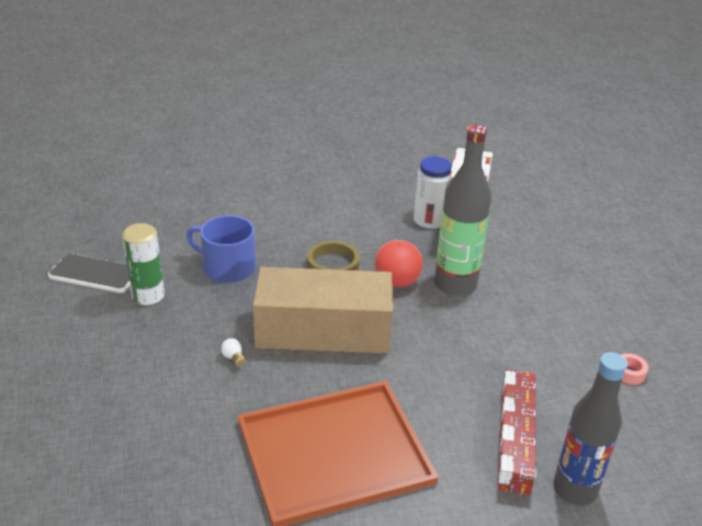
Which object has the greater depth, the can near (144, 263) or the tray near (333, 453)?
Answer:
can
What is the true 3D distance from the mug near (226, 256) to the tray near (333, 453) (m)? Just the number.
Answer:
0.4
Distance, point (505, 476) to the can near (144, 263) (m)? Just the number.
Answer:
0.6
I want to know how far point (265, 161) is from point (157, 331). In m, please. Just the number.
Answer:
0.6
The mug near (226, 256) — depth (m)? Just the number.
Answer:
1.4
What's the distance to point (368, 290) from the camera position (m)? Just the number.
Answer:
1.3
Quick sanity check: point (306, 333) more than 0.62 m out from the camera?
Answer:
yep
